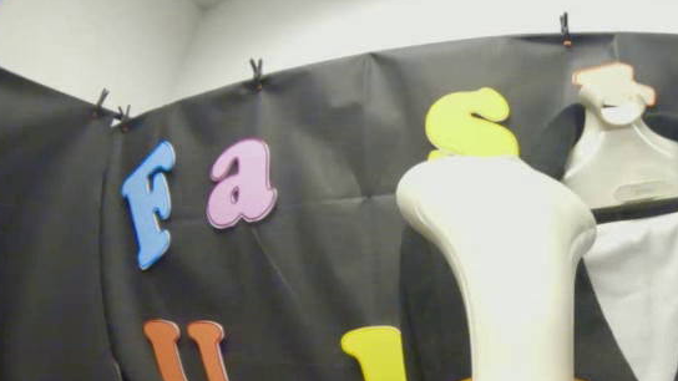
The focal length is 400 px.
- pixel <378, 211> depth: 32.2 inches
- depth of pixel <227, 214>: 36.9 inches
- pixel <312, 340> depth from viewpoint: 31.1 inches
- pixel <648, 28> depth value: 29.7 inches
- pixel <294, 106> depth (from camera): 38.7 inches
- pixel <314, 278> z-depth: 32.4 inches
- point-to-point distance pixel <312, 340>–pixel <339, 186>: 14.6 inches
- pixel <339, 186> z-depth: 34.1 inches
